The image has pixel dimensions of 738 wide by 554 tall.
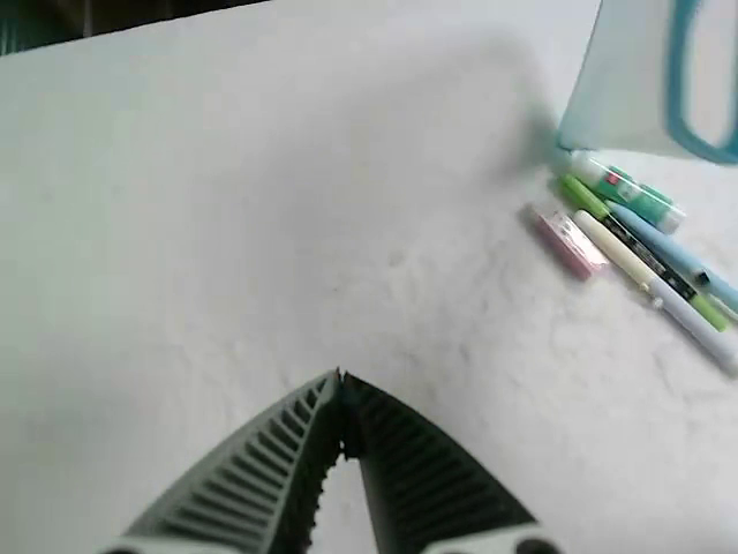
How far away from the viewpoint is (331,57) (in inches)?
16.69

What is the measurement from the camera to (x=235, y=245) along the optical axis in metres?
0.367

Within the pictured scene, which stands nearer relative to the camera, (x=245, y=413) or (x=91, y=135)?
(x=245, y=413)

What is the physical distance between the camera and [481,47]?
1.361 feet

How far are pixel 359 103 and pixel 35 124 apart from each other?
10.44 inches

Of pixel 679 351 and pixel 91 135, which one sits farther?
pixel 91 135

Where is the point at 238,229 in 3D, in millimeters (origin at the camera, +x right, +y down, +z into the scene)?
(-93, -35, 371)

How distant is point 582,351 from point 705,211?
13.2cm

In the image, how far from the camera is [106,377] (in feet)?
1.111

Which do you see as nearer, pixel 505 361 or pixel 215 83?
pixel 505 361

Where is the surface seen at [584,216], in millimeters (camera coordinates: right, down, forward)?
(144, -41, 348)

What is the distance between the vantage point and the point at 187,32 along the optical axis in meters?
0.447

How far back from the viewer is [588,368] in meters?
0.325

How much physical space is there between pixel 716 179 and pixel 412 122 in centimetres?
21.5

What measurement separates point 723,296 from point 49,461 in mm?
429

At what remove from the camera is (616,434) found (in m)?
0.311

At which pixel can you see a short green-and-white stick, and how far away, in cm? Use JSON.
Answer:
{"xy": [629, 191], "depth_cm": 34.9}

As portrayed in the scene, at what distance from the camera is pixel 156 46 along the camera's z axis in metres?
0.444
